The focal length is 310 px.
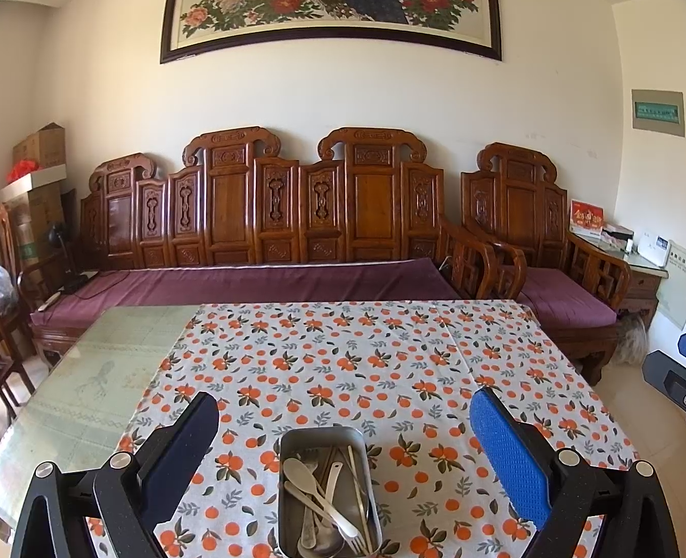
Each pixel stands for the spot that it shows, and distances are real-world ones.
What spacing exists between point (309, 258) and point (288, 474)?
1.215 meters

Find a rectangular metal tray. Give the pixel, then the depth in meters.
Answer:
[290, 473], 0.384 meters

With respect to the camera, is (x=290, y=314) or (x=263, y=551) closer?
(x=263, y=551)

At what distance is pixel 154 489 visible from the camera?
0.192 ft

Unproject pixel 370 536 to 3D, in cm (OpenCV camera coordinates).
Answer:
(3.6, 33.6, 30.9)

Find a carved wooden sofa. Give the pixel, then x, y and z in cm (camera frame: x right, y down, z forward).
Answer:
[264,243], at (-38.6, -17.6, 151.4)

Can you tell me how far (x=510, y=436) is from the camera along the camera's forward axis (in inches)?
3.08

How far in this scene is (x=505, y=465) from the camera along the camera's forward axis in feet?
0.252

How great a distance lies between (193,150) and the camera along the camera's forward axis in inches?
55.23

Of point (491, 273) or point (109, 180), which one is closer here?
point (491, 273)

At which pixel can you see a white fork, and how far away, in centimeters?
[352, 536], 28.8 centimeters

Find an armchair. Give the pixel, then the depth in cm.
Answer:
(550,264), 153.6 cm

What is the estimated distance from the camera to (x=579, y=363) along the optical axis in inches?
46.86

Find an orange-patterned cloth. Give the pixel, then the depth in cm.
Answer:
(361, 361), 67.0 cm

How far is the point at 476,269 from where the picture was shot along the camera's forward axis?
43.68 inches

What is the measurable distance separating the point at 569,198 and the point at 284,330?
1.809 metres

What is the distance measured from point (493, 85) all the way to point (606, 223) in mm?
1128

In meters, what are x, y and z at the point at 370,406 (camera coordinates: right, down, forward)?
(0.052, 0.235, 0.547)

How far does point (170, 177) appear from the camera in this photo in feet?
4.730

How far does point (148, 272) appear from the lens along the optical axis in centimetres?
144.1

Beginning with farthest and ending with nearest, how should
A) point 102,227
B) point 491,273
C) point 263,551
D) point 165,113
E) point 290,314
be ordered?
point 102,227, point 165,113, point 491,273, point 290,314, point 263,551

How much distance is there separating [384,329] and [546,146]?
1.555 metres
